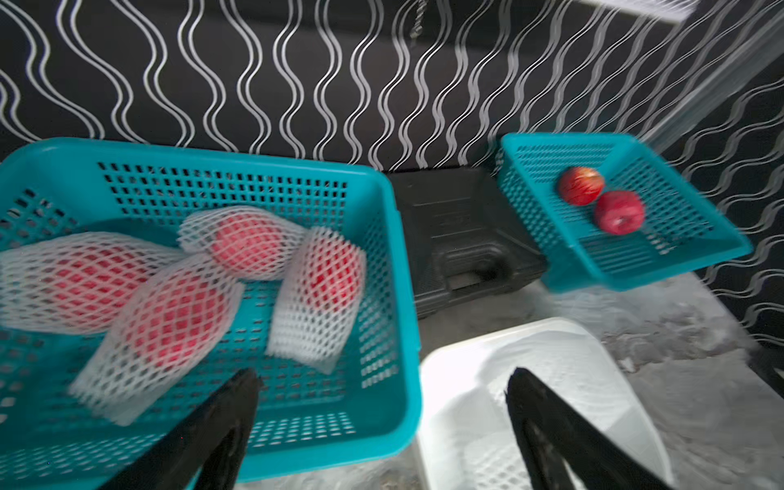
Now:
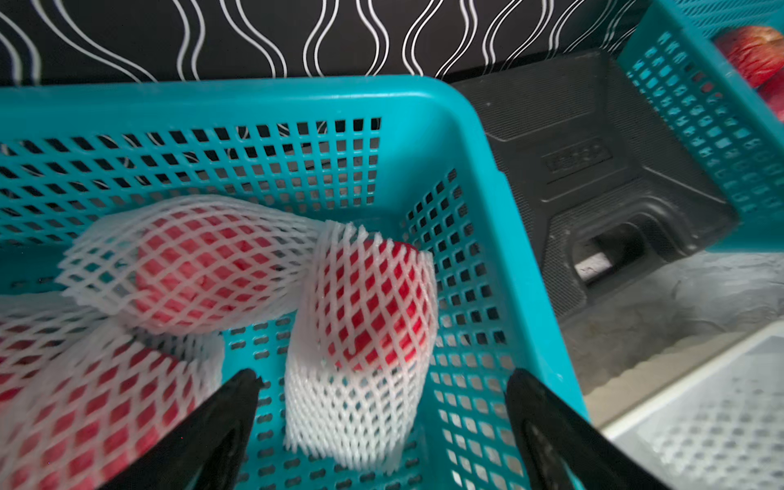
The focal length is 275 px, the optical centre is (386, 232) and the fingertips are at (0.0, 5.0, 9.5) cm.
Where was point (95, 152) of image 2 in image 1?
[199, 178]
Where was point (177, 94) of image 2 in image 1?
[244, 159]
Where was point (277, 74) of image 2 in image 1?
[299, 156]
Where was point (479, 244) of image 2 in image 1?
[385, 250]
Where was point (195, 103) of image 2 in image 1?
[251, 163]
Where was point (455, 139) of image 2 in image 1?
[380, 196]
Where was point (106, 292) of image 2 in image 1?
[194, 242]
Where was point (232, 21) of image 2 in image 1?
[282, 131]
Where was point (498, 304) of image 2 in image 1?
[388, 279]
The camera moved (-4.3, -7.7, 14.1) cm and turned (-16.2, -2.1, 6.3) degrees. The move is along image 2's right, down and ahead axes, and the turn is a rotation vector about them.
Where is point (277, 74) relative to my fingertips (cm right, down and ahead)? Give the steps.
Same point in image 1: (299, 156)
Lens distortion: small, but non-square pixels can throw off triangulation
Estimated depth ≈ 19.7 cm
Right of the camera ≈ -7.8 cm
Down from the camera ≈ -10.6 cm
Offset = (right, down, depth) − fingertips = (-7.8, -10.6, 19.7) − (0.0, 5.0, 9.5) = (-7.8, -15.6, 10.2) cm
Between the fingers? no
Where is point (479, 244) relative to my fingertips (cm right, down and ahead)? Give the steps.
Same point in image 1: (385, 250)
Lens distortion: small
With the camera's turn undone = (385, 250) rotated by (16.2, 2.1, -6.3) degrees = (393, 171)
Shift in x = 393 − 479 = -86 px
Pixels from centre = 393 − 386 = 7 px
Depth = (focal length × move right − pixels from centre × move ahead) / shift = (275 × (-4.3) − 7 × 14.1) / (-86) = (-1182.5 − 98.7) / (-86) = -1281.2 / (-86) = 14.9 cm
Right of the camera = (x − centre x) × depth / focal length = (479 − 386) × 14.9 / 275 = 5.0 cm
Down from the camera = (y − centre y) × depth / focal length = (244 − 232) × 14.9 / 275 = 0.7 cm
Offset = (right, down, depth) − fingertips = (5.0, 0.7, 14.9) − (0.0, 5.0, 9.5) = (5.0, -4.3, 5.4) cm
Between the fingers? no
